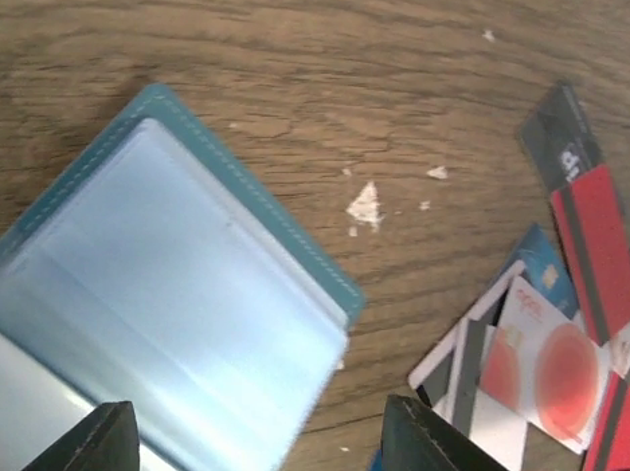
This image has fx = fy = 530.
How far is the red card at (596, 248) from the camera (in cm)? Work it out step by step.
True span ≈ 8.4 cm
Endpoints: (578, 178), (617, 330)
Apparent span = √((617 − 578)² + (330 − 178)²) = 157 px
Distance = focal length × true span / apparent span = 530 × 8.4 / 157 = 28.4 cm
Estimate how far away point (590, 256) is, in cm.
26.7
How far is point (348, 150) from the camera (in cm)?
19.5
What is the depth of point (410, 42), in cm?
21.4
